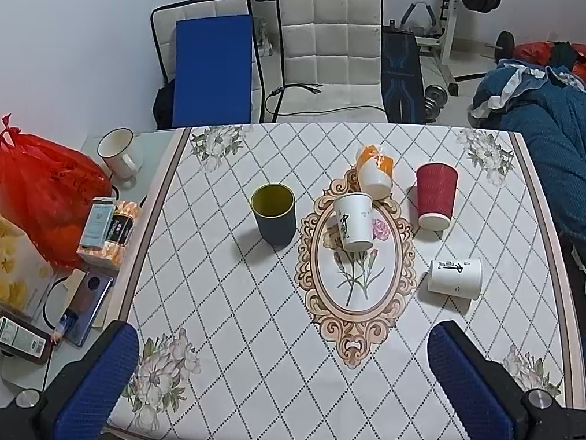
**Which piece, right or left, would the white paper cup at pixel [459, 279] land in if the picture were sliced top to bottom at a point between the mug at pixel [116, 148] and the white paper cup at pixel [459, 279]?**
Right

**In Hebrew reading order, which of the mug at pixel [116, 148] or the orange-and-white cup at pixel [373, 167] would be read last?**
The mug

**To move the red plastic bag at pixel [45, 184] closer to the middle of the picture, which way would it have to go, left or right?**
Right

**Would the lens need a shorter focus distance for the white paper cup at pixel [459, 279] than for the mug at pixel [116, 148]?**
Yes

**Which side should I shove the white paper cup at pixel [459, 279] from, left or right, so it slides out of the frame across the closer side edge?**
Left

